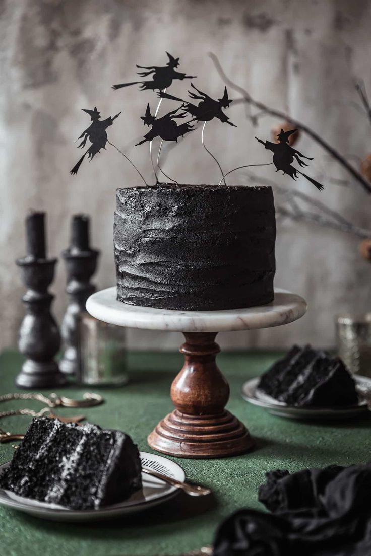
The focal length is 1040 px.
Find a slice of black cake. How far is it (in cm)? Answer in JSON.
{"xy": [310, 379], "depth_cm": 119.4}
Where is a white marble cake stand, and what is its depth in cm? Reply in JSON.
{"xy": [198, 369], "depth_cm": 108.7}
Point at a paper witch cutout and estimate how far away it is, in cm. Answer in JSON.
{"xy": [158, 75], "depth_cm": 103.7}
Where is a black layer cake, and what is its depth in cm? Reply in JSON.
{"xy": [195, 246], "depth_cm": 101.2}
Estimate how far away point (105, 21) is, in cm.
149.3
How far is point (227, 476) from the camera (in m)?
1.014
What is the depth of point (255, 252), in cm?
103.5
